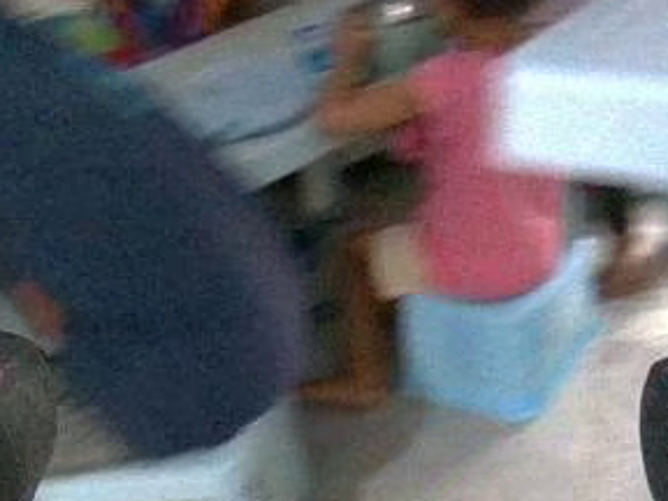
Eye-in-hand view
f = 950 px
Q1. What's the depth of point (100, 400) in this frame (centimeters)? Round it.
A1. 87cm

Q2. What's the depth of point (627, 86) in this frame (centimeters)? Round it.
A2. 42cm

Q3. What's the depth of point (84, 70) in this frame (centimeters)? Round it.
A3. 92cm

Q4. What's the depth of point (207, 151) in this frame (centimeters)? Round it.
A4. 96cm

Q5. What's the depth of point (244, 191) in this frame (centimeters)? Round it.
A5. 98cm

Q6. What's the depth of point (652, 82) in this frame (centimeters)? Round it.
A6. 42cm

